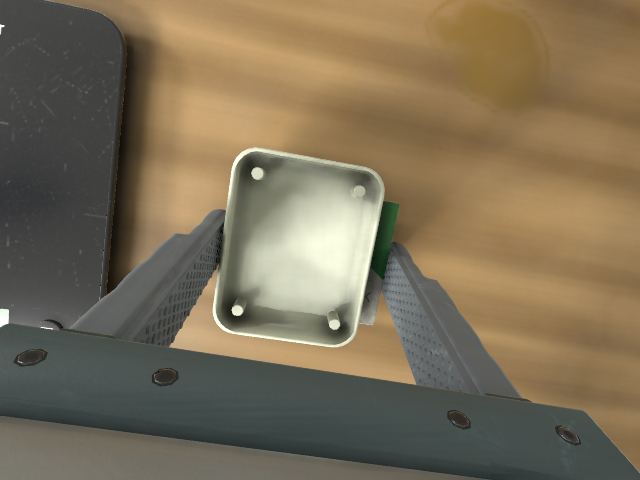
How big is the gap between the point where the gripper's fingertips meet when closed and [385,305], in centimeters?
8.7

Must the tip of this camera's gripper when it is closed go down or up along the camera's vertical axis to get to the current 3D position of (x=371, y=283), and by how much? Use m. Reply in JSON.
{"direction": "down", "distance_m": 0.021}

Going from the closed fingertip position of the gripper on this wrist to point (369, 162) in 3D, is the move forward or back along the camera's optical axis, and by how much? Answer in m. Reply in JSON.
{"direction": "forward", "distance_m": 0.034}

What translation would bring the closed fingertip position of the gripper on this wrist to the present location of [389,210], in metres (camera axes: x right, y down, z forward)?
(0.045, -0.019, -0.017)

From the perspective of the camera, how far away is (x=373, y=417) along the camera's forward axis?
6.8 centimetres

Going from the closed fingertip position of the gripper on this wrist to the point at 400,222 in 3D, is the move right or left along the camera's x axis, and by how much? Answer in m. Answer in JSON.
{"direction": "right", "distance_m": 0.064}

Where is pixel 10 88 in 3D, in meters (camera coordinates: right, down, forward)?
(-0.177, -0.087, 0.204)

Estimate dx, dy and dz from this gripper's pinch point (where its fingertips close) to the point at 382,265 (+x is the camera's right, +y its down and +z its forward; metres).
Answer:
(0.042, 0.011, -0.012)

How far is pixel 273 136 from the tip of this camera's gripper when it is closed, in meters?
0.080

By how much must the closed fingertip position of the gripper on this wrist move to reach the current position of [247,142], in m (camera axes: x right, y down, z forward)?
(-0.040, -0.067, 0.026)

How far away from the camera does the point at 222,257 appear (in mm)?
174

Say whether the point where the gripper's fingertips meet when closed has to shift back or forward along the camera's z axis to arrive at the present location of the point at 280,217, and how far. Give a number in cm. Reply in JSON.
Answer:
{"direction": "back", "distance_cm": 2.2}

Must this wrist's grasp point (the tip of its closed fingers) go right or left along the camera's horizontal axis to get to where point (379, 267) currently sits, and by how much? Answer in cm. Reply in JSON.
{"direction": "right", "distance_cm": 4.0}

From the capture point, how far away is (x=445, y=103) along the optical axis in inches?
9.41

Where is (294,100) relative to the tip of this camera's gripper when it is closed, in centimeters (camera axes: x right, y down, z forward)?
(-0.9, -9.4, 2.4)

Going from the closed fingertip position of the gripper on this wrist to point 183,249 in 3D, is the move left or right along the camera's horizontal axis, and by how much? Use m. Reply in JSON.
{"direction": "left", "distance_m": 0.046}

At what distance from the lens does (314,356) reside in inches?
10.26

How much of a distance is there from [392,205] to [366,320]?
0.066 m
